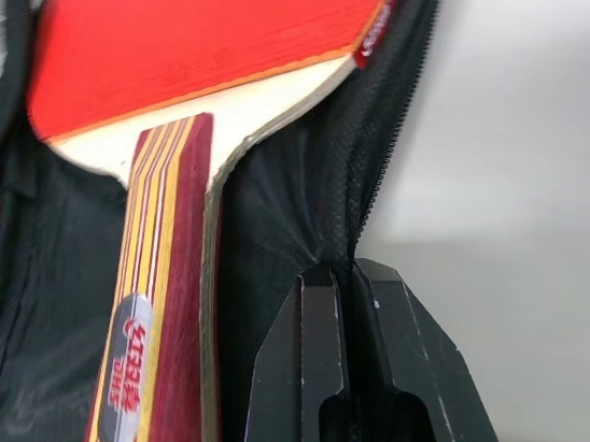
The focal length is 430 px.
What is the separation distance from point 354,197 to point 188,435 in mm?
65

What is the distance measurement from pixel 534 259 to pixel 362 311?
52 millimetres

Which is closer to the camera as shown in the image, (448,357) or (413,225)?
(448,357)

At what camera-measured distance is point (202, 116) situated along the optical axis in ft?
0.391

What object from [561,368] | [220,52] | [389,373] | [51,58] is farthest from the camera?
[51,58]

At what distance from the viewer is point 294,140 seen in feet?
0.386

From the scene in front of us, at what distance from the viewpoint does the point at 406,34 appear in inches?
4.35

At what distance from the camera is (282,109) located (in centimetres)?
11.1

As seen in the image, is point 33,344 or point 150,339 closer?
point 150,339

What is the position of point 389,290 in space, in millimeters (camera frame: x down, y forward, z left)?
(13, 77, -17)

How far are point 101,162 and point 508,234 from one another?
0.401 ft

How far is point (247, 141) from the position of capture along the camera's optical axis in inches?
4.50

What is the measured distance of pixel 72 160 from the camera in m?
0.149

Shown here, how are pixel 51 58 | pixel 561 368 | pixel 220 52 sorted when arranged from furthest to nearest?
1. pixel 51 58
2. pixel 220 52
3. pixel 561 368

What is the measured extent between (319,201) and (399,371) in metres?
0.052

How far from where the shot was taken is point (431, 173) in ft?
0.380

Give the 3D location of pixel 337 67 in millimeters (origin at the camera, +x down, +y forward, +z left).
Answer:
(-39, 109, -11)

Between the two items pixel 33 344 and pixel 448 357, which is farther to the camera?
pixel 33 344

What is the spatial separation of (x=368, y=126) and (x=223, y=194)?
0.145 ft

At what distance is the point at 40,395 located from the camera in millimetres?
137

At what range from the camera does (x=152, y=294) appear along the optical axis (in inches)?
3.93

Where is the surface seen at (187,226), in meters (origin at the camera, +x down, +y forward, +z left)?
(0.001, 0.106, 0.027)

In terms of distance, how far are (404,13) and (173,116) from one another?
7.1cm
